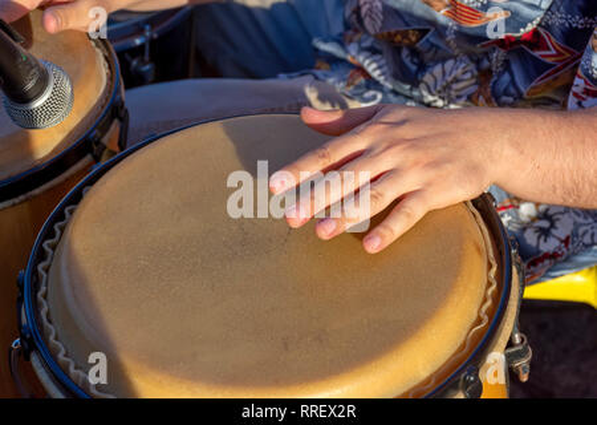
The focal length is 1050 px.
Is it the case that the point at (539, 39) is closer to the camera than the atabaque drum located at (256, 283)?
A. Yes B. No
B
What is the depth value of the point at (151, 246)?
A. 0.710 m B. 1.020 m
A
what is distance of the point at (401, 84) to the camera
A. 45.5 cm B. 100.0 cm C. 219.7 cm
B
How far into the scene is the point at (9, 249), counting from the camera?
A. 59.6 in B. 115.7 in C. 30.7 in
C
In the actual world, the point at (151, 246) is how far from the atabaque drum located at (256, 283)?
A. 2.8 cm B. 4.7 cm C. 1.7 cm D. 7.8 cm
D
